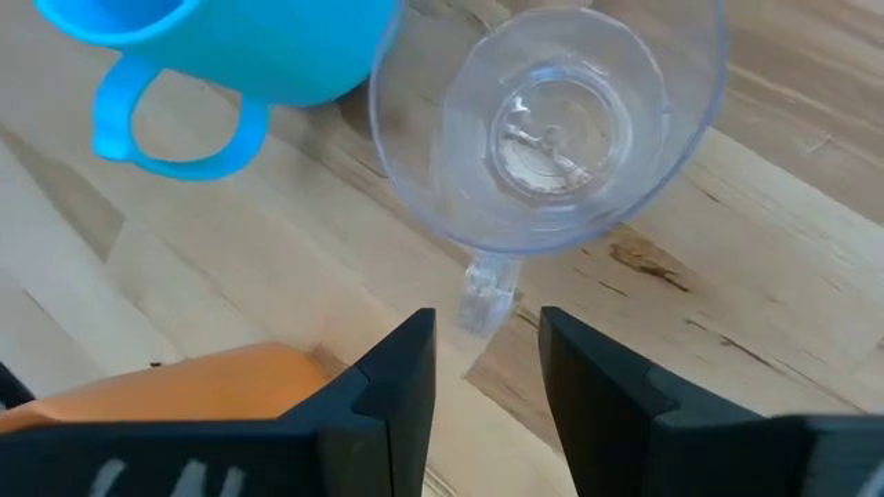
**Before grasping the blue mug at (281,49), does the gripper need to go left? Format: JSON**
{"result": true}

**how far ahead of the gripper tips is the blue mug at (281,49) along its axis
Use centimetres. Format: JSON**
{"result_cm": 5.5}

